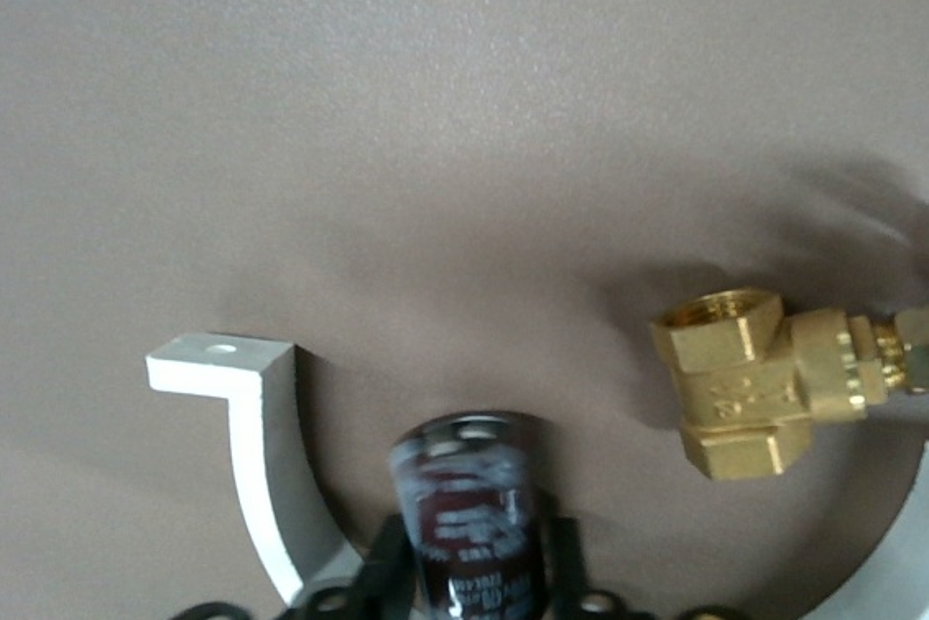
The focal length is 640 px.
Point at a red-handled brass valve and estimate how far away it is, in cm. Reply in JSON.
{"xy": [762, 372], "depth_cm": 12.2}
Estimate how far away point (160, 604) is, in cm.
18.0
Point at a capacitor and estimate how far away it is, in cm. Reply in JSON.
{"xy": [461, 467], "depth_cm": 13.3}
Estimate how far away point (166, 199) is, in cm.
14.9
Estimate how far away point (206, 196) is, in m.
0.148
